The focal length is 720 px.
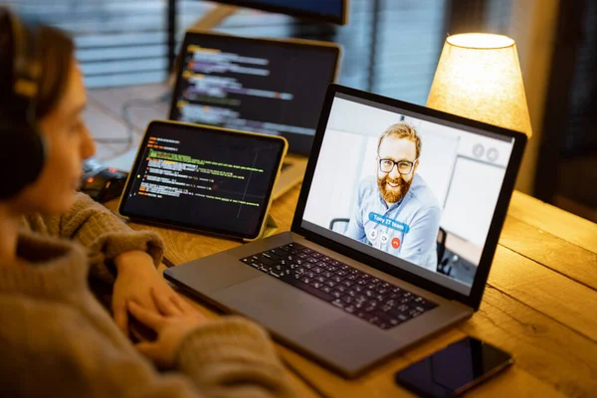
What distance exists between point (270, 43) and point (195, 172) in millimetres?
437

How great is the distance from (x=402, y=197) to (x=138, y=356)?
18.6 inches

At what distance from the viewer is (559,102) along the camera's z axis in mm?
2672

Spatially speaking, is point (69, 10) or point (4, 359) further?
point (69, 10)

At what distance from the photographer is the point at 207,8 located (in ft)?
11.0

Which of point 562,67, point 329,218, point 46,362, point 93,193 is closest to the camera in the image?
point 46,362

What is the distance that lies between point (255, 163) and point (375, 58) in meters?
2.24

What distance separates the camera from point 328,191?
3.70ft

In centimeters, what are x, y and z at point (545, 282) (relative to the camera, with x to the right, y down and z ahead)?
(38, 13, 112)

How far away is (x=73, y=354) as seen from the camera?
0.67 meters

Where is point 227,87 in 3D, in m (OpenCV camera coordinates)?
(-0.16, -0.25, 1.58)

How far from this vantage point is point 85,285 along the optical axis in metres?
0.78

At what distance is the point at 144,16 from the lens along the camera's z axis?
3.18 meters

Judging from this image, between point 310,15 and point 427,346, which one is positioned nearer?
point 427,346

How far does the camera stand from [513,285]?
3.64ft

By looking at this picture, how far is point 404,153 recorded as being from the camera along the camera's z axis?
3.45 feet

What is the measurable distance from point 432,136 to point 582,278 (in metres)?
0.35

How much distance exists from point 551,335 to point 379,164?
338mm

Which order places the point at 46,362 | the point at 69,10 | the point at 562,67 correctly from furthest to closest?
the point at 69,10 → the point at 562,67 → the point at 46,362

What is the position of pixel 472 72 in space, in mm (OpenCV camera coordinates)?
(302, -221, 1253)

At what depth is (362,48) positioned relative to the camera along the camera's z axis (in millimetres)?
3340

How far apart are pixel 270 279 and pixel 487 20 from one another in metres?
2.32

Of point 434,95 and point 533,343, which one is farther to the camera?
point 434,95
